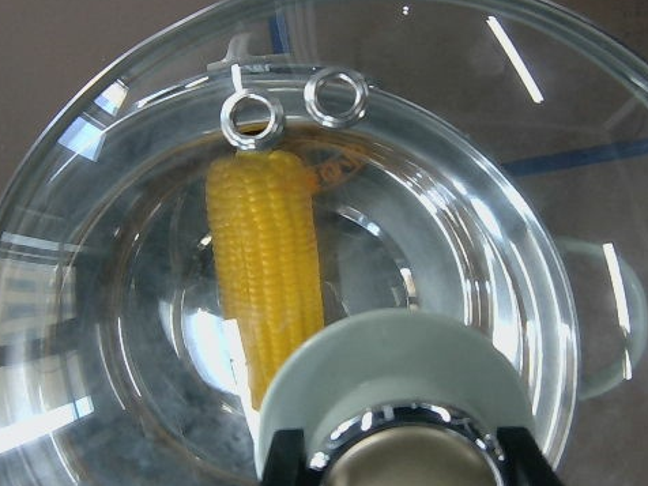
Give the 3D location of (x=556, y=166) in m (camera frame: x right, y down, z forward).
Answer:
(0.136, -0.045, 0.361)

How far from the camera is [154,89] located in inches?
7.91

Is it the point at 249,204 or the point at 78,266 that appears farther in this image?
the point at 249,204

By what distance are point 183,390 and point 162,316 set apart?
32 millimetres

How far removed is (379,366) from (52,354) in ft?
0.415

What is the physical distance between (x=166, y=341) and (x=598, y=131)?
256mm

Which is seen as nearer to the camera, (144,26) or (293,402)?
(293,402)

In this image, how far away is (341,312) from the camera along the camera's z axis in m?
0.300

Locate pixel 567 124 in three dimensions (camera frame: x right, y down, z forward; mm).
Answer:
(137, -67, 346)

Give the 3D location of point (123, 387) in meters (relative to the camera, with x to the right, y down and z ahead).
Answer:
(-0.079, 0.057, 0.253)

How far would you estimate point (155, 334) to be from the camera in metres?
0.269

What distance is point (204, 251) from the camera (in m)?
0.275

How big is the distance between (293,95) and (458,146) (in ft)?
0.249

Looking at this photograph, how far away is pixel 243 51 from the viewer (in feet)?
0.656

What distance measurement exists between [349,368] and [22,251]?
11.1 centimetres

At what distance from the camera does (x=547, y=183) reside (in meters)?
0.363

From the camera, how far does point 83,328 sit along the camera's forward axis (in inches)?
9.30

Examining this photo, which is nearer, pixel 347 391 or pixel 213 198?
pixel 347 391

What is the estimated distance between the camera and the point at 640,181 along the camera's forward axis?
1.132 ft

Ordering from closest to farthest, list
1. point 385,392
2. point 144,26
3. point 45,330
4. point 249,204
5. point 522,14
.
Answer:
point 385,392
point 522,14
point 45,330
point 249,204
point 144,26

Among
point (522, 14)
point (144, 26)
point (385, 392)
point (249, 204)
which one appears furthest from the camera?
point (144, 26)

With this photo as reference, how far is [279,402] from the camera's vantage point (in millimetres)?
158

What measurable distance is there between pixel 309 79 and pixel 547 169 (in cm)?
20.4
